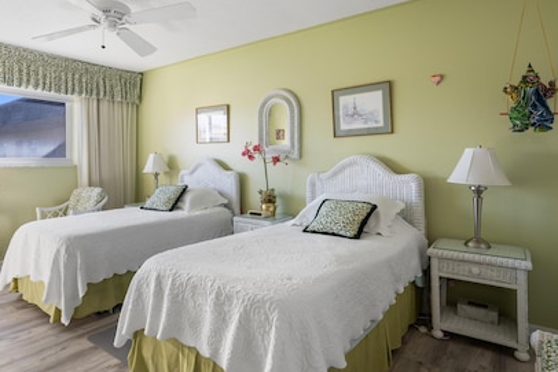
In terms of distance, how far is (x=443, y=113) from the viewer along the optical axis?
300cm

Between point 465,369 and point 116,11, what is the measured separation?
10.7 ft

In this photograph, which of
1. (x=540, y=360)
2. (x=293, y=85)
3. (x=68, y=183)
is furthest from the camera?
(x=68, y=183)

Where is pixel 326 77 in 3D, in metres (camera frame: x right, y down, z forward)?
(0.43, -1.05, 3.51)

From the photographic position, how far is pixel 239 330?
158 cm

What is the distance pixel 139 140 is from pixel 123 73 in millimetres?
980

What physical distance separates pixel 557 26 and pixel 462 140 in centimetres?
92

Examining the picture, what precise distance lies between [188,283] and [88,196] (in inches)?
120

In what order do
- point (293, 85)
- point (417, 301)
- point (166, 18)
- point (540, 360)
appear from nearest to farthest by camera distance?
point (540, 360), point (166, 18), point (417, 301), point (293, 85)

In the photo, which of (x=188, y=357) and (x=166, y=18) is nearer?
(x=188, y=357)

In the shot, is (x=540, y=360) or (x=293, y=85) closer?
(x=540, y=360)

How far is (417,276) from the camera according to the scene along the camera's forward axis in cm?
277

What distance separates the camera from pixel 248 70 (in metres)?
3.97

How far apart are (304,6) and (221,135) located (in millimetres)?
1776

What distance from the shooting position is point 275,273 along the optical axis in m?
1.84

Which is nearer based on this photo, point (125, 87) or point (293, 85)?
point (293, 85)

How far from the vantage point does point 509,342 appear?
2.56 metres

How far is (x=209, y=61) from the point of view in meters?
4.28

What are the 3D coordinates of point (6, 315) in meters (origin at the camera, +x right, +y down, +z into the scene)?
(-2.24, 1.05, 2.80)

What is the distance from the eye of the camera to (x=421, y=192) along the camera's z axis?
3017mm

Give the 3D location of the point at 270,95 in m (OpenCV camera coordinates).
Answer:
(-0.11, -0.97, 3.80)

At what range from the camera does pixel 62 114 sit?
449 cm

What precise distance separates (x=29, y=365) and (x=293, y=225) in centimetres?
203
